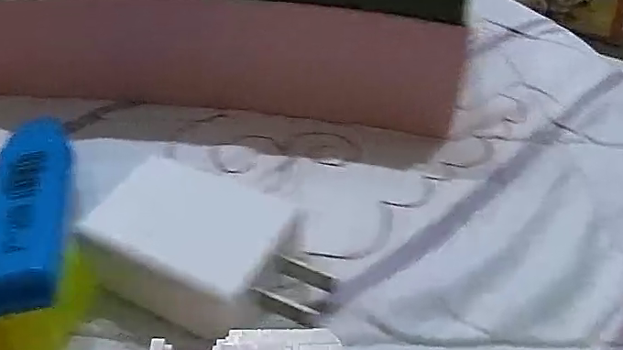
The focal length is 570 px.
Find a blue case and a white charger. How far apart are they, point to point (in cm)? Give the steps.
Blue case: pixel (24, 217), depth ≈ 13.0 cm
White charger: pixel (189, 245), depth ≈ 13.7 cm
Difference in the image plane ≈ 4.0 cm
Depth difference = 13.7 − 13.0 = 0.7 cm
Total distance = √(difference in the image plane² + depth difference²) = √(4.0² + 0.7²) = 4.1 cm
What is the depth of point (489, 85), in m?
0.220
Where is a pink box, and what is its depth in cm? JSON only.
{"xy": [170, 57], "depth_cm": 19.9}
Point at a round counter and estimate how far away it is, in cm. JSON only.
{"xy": [564, 281], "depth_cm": 14.4}
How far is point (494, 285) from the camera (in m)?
0.145
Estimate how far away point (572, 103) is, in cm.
21.0
